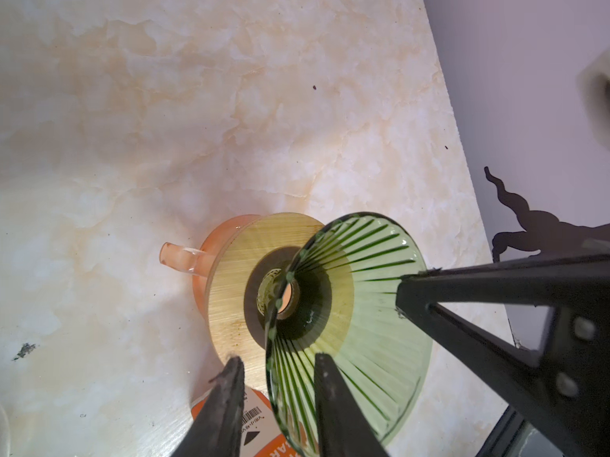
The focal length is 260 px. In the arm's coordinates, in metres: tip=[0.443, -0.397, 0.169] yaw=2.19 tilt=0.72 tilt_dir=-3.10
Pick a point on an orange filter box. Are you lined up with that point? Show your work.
Orange filter box: at (266, 453)
Going straight down, the gripper lands at: (232, 336)
Offset right in the picture ≈ 0.026 m
Offset up in the picture ≈ -0.070 m
Picture right, in the arm's axes = (cos(yaw), sin(yaw)) = (cos(2.19), sin(2.19)) = (-0.580, 0.814)
Picture up, in the arm's axes = (-sin(yaw), cos(yaw)) = (-0.814, -0.580)
Move = offset right × picture right + offset up × picture up = 0.026 × (-0.580, 0.814) + (-0.070) × (-0.814, -0.580) = (0.042, 0.062) m
Target = tip + move = (0.443, -0.397) + (0.042, 0.062) = (0.485, -0.335) m
Length of the move = √(0.042² + 0.062²) = 0.075 m
Lined up (within 0.02 m)? 0.075 ≥ 0.02, so no
